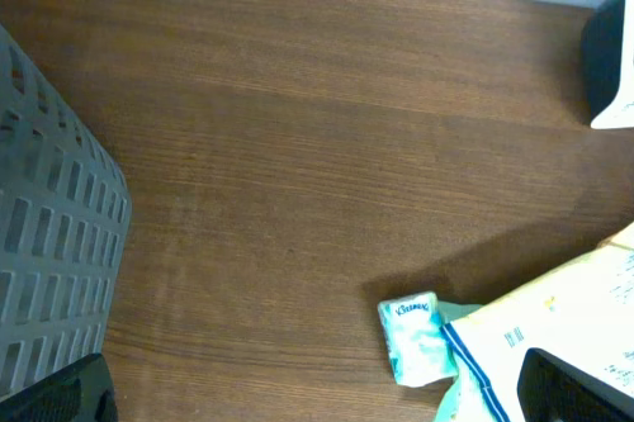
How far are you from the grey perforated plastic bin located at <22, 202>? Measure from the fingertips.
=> 19.3 cm
